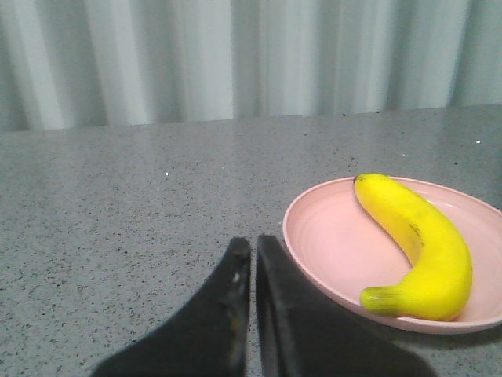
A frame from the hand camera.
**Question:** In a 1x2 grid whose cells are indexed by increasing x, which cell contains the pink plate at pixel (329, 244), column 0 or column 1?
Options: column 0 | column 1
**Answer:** column 1

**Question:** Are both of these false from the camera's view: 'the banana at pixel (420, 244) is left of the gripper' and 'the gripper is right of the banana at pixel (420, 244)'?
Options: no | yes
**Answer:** yes

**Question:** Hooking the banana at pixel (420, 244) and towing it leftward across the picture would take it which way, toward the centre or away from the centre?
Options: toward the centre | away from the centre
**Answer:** toward the centre

